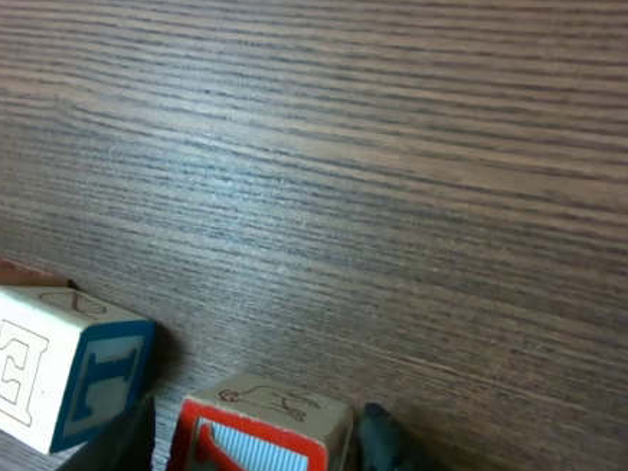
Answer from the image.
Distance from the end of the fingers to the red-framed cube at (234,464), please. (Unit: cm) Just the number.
1.2
